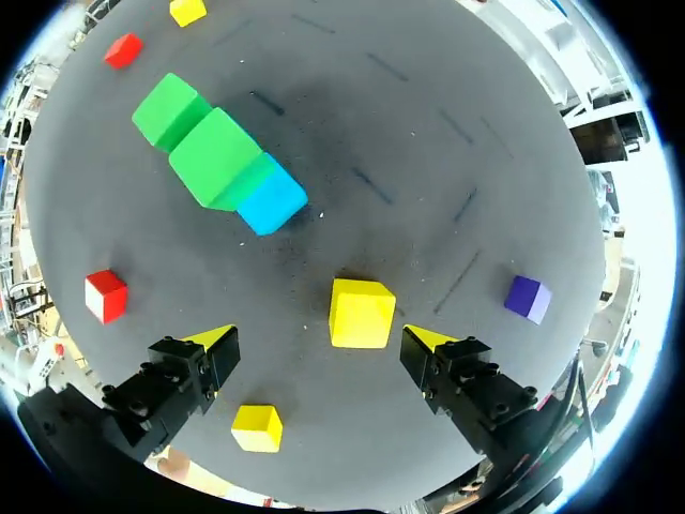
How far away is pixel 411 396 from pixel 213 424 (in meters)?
0.182

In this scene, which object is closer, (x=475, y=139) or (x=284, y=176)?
(x=284, y=176)

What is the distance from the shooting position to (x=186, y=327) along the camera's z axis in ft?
0.440

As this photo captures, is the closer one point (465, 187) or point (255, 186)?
point (255, 186)

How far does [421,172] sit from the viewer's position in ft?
0.426

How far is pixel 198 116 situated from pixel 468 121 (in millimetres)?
174

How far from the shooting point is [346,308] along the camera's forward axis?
105 millimetres

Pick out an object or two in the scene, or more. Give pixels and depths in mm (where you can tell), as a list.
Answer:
- yellow cube [363, 313]: 105 mm
- purple cube [527, 299]

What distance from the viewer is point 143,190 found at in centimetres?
12.3

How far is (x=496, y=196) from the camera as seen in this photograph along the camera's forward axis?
0.437ft

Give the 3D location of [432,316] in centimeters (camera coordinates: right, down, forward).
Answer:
(7.2, 4.6, 14.0)

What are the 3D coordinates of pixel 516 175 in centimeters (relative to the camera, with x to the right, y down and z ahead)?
(15.6, -6.2, 13.2)

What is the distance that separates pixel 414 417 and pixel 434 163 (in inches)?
8.19

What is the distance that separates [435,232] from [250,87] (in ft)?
0.519

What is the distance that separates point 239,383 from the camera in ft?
0.460

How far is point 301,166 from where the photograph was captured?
12.7 cm

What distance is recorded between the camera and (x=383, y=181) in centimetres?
13.0

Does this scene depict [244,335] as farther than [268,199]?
Yes
